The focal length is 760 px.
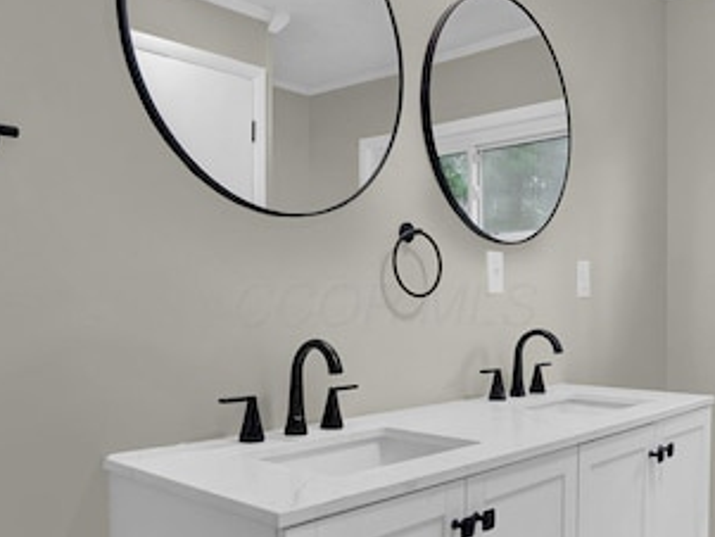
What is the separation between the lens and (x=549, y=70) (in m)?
2.54

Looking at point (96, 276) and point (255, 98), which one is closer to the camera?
point (96, 276)

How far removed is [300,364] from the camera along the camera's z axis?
5.22 feet

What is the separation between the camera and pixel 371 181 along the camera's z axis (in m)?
1.93

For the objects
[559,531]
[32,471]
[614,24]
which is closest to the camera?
[32,471]

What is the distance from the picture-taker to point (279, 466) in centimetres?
139

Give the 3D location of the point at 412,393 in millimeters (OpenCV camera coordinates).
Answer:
(147, 335, 2008)

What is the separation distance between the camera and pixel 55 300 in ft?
4.38

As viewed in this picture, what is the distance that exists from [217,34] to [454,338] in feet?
3.42

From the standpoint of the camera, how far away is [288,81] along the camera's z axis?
175 centimetres

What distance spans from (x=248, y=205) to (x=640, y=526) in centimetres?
121

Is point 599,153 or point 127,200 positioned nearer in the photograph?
point 127,200

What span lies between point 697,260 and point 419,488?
97.1 inches

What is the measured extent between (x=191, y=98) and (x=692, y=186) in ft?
8.08

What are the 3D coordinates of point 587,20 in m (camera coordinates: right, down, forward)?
(0.85, -0.90, 2.79)

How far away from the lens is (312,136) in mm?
1788

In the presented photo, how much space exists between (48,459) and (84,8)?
800mm

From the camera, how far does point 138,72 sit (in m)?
1.46

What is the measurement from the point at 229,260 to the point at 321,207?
29 cm

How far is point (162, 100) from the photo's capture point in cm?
150

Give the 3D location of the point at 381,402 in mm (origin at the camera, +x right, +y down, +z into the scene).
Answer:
(62, 344, 1917)

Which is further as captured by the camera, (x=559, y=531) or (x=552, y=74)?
(x=552, y=74)

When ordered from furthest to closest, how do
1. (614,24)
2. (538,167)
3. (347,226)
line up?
(614,24)
(538,167)
(347,226)
